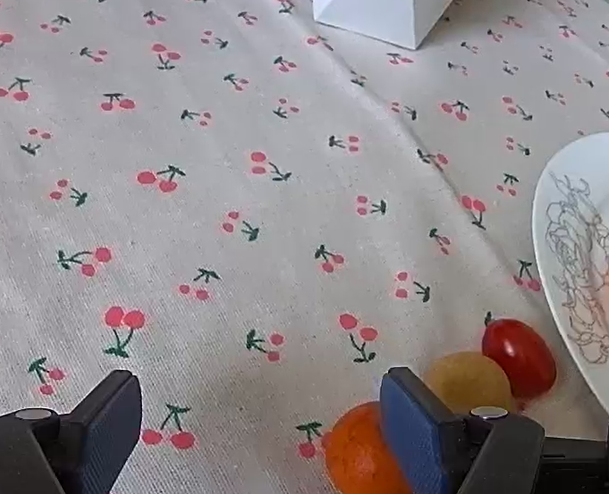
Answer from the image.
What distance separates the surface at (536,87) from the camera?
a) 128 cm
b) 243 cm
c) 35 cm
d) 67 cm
c

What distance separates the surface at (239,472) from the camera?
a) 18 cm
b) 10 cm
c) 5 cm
a

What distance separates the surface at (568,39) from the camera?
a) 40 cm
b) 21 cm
a

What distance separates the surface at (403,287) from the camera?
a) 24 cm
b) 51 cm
a

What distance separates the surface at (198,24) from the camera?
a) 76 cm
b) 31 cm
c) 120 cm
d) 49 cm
b

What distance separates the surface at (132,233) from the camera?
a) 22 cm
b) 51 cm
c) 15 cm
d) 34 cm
a

